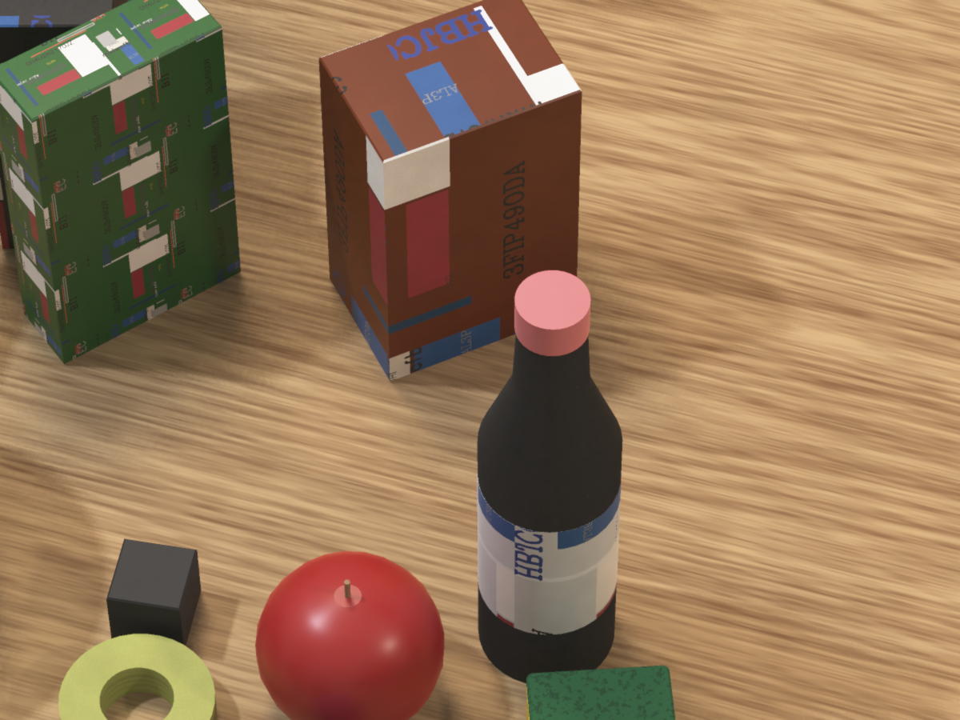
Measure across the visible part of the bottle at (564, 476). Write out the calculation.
Real span ≈ 5.9 cm
Endpoints: (477, 476), (621, 476)
Span in pixels = 621 − 477 = 144 px
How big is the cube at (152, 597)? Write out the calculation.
Real span ≈ 3.9 cm
Endpoints: (147, 633), (161, 545)
Span in pixels = √((161 − 147)² + (633 − 545)²) = 89 px
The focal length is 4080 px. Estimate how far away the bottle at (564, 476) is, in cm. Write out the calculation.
Distance = focal length × real span ÷ span in pixels = 4080 × 5.9 ÷ 144 = 167.2 cm
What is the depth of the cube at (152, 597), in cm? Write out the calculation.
Distance = focal length × real span ÷ span in pixels = 4080 × 3.9 ÷ 89 = 178.8 cm
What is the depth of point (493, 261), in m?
1.844
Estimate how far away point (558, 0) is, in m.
2.024
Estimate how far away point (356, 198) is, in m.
1.818
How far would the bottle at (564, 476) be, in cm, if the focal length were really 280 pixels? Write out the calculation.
Distance = focal length × real span ÷ span in pixels = 280 × 5.9 ÷ 144 = 11.5 cm
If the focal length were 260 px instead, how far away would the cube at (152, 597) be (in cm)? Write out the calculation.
Distance = focal length × real span ÷ span in pixels = 260 × 3.9 ÷ 89 = 11.4 cm
